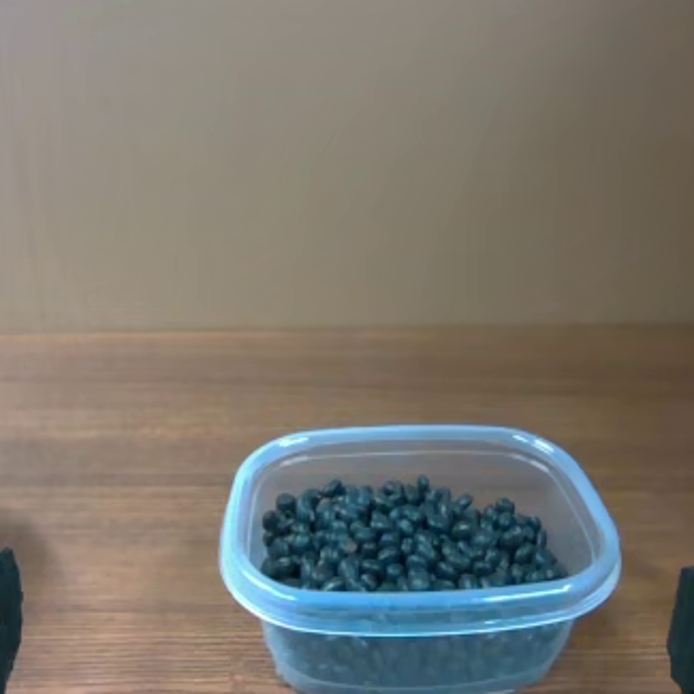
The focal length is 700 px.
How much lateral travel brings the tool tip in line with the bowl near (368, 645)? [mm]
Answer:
3 mm to the right
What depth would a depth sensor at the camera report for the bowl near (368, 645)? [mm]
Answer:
256 mm
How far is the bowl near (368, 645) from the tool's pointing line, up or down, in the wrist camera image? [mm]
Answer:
137 mm down
